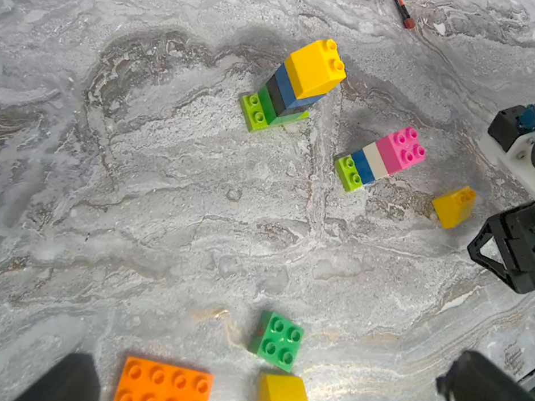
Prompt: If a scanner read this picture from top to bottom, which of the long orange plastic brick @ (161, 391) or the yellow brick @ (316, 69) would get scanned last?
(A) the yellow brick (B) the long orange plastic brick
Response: (B)

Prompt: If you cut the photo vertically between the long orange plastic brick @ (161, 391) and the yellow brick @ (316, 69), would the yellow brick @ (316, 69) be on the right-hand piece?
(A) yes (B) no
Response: (A)

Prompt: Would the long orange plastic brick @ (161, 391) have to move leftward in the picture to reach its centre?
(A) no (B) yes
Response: (A)

